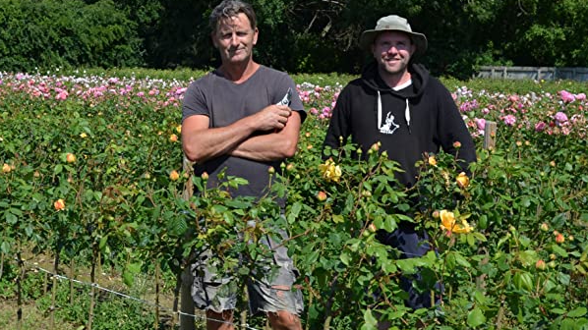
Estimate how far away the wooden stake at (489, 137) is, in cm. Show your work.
Edges: (491, 121), (488, 150)
Real span ≈ 17.3 cm
Apparent span = √((491 - 488)² + (150 - 121)²) = 29 px
Focal length ≈ 820 px
Distance = focal length · real span / apparent span = 820 · 17.3 / 29 = 489.2 cm
